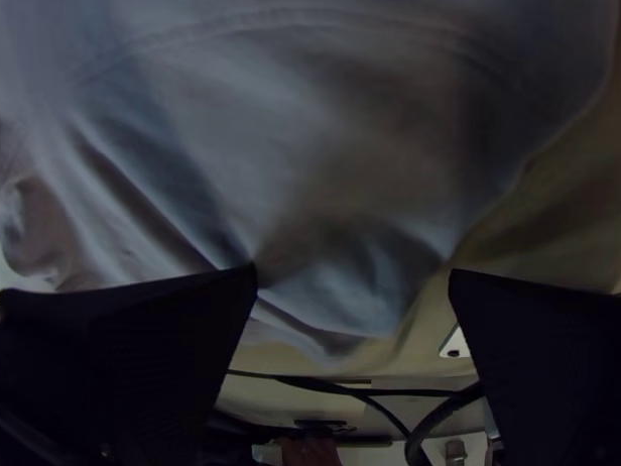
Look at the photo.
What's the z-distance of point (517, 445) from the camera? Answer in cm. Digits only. 6.8
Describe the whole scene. A large piece of loose, wrinkled greyish-blue fabric fills most of the dim view, with a tan or khaki area beside and below it. Two dark gripper fingers reach in from the lower corners. Between them, black cables and some pale hardware can be seen along the bottom.
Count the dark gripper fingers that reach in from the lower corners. There are two of them.
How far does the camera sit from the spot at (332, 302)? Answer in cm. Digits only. 11.7
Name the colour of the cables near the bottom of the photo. Black
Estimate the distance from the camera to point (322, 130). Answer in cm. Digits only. 7.6
